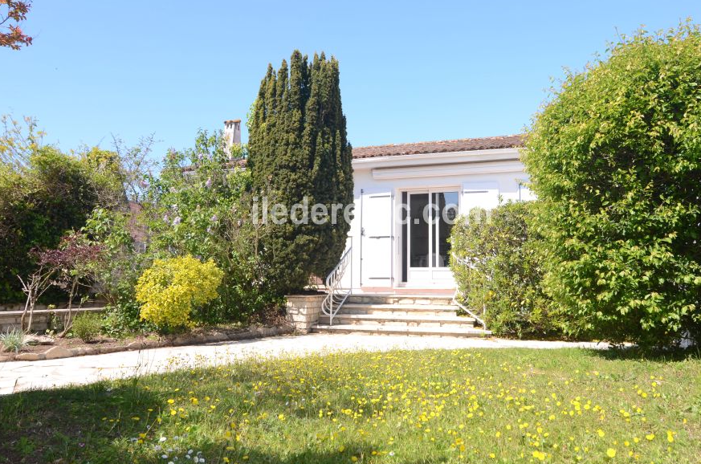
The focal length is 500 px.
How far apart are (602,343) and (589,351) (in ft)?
4.87

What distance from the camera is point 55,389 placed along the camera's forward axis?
17.0 ft

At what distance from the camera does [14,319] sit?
9.14 m

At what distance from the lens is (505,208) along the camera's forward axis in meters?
10.0

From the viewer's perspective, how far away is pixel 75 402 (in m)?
4.63

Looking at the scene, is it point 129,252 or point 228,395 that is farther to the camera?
point 129,252

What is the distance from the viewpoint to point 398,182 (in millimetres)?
14427

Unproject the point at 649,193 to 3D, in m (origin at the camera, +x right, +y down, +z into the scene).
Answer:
(3.74, -0.48, 6.14)

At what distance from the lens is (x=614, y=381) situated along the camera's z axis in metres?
5.38

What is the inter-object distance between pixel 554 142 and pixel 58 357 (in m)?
8.10

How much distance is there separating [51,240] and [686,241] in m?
12.2

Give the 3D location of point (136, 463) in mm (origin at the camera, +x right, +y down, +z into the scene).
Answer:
(-1400, 1518, 3454)

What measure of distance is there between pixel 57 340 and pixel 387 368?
5919 mm

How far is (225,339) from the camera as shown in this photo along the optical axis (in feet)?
33.4

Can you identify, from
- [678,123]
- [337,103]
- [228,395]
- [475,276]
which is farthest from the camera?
[337,103]

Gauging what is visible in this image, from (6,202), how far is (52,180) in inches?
40.6

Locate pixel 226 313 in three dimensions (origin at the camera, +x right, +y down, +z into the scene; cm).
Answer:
(-264, 173, 1098)

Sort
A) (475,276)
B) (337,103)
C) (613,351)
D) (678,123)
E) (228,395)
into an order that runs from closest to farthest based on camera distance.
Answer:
1. (228,395)
2. (678,123)
3. (613,351)
4. (475,276)
5. (337,103)

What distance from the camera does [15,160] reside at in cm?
1366

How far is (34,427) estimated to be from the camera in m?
3.99

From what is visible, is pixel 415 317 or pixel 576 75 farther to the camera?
pixel 415 317

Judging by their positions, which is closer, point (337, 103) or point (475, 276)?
point (475, 276)

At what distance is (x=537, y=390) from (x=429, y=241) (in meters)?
9.28
